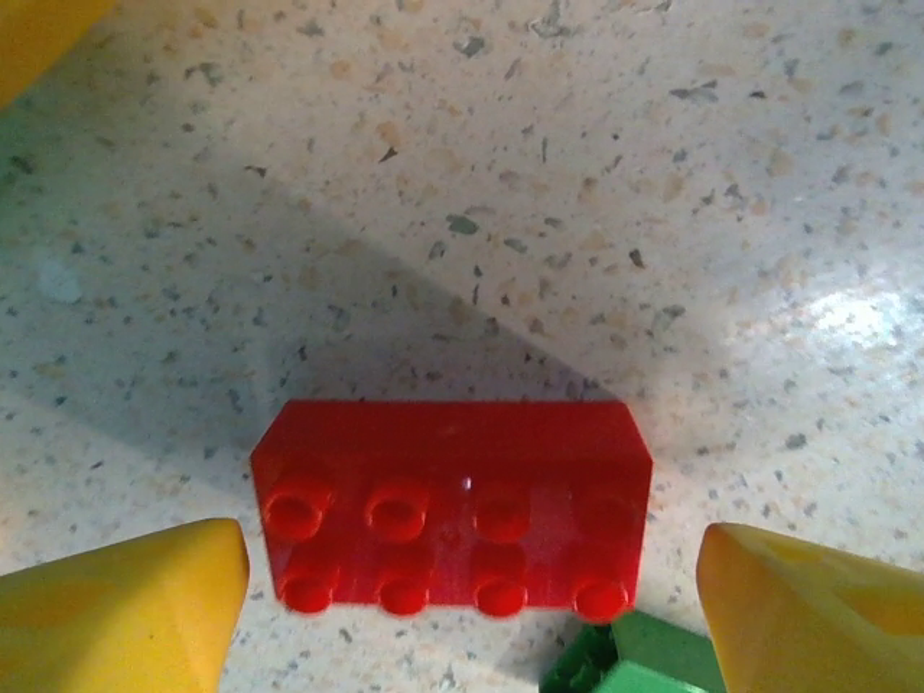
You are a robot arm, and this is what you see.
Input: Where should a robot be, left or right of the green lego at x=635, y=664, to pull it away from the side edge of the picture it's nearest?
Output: left
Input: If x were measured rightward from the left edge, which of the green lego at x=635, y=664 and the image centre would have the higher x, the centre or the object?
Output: the object
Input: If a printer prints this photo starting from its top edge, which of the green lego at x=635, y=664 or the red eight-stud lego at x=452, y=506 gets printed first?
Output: the red eight-stud lego
